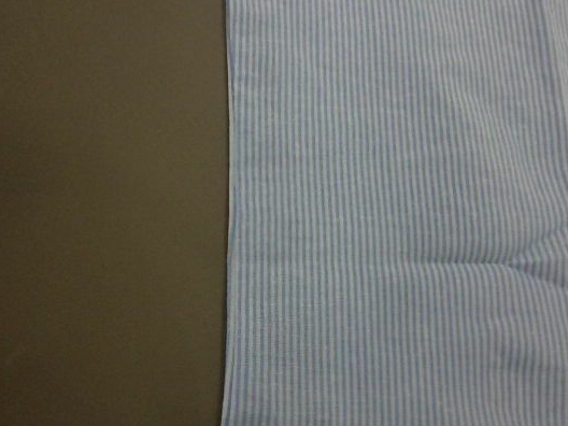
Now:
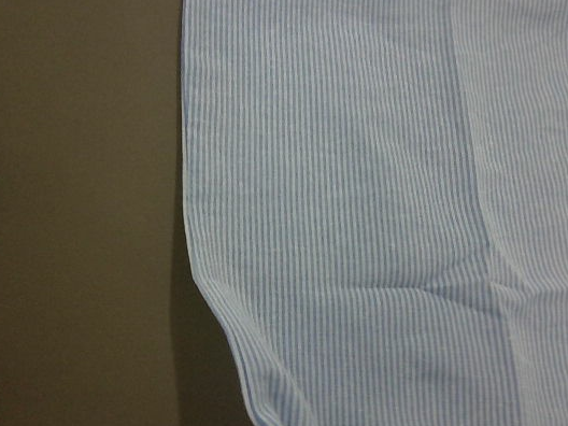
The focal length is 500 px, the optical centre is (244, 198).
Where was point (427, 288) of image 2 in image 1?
[513, 264]
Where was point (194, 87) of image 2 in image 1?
[241, 34]
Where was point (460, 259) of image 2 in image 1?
[551, 231]
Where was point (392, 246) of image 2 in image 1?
[472, 216]
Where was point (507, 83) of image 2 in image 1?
out of view
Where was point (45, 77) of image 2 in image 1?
[73, 23]
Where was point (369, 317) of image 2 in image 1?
[447, 297]
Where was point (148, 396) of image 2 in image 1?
[197, 384]
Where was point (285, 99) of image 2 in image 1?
[346, 47]
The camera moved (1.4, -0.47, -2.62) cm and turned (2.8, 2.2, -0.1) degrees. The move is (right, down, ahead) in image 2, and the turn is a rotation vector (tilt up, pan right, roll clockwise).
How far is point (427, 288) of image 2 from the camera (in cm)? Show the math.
Same point in image 1: (513, 264)
Lens distortion: small
With the camera's turn undone = (513, 264) rotated by (-2.8, -2.2, 0.1) degrees = (491, 288)
Shift in x = 491 - 427 = 64 px
Pixels from centre = 491 - 244 = 247 px
Depth = (focal length * move right - pixels from centre * move ahead) / shift = (500 * 1.4 - 247 * (-2.62)) / 64 = (700 - (-647.14)) / 64 = 1347.14 / 64 = 21.0 cm
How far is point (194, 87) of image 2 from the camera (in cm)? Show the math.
Same point in image 1: (241, 34)
Lens distortion: small
With the camera's turn undone = (241, 34) rotated by (-2.8, -2.2, 0.1) degrees = (222, 60)
Shift in x = 222 - 194 = 28 px
Pixels from centre = 222 - 244 = -22 px
Depth = (focal length * move right - pixels from centre * move ahead) / shift = (500 * 1.4 - (-22) * (-2.62)) / 28 = (700 - 57.64) / 28 = 642.36 / 28 = 22.9 cm
